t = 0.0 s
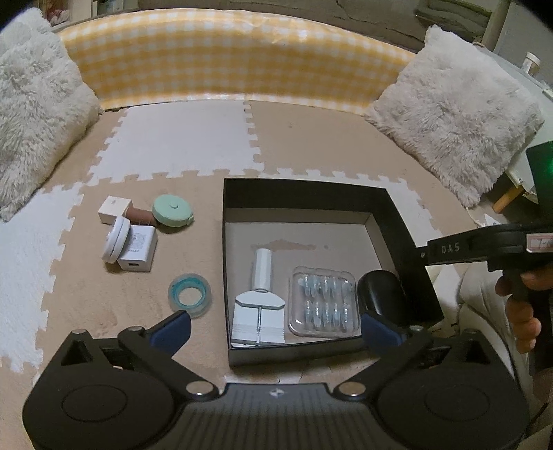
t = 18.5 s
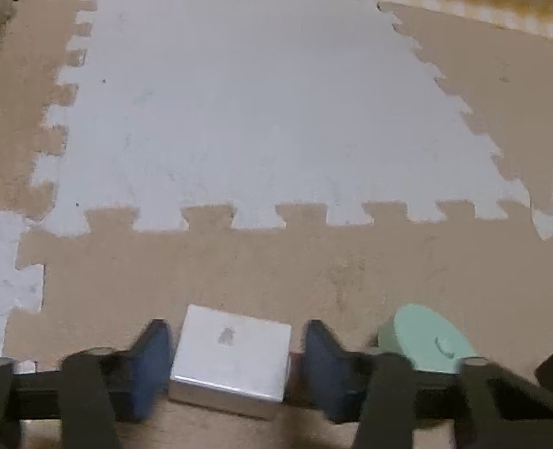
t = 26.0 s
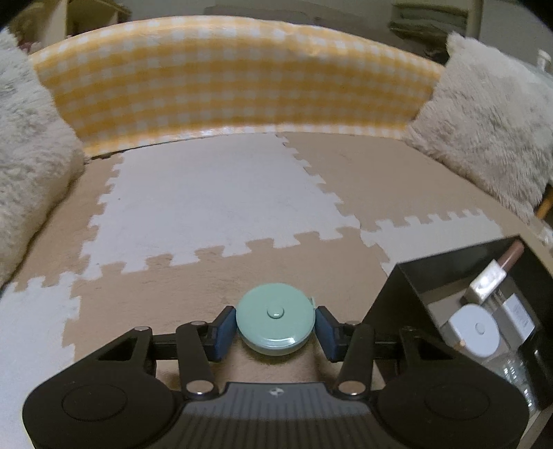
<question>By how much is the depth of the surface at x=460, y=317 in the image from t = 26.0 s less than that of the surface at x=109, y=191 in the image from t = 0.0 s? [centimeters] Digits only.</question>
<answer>14.9</answer>
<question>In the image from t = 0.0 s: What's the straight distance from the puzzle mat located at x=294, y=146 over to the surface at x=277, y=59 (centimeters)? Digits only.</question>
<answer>22.8</answer>
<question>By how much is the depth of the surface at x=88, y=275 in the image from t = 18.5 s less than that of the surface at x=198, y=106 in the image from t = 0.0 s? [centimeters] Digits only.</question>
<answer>30.4</answer>
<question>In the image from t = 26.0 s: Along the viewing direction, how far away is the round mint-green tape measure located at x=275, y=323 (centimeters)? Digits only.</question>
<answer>14.2</answer>
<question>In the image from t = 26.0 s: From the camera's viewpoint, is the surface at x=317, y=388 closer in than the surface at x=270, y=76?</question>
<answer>Yep</answer>
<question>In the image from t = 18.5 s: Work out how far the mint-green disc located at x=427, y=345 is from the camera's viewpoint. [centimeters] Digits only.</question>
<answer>17.1</answer>
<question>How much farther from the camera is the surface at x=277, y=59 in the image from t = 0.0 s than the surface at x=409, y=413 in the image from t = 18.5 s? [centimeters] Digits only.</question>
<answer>36.9</answer>
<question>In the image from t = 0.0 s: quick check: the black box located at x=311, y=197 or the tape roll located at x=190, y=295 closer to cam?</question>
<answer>tape roll</answer>
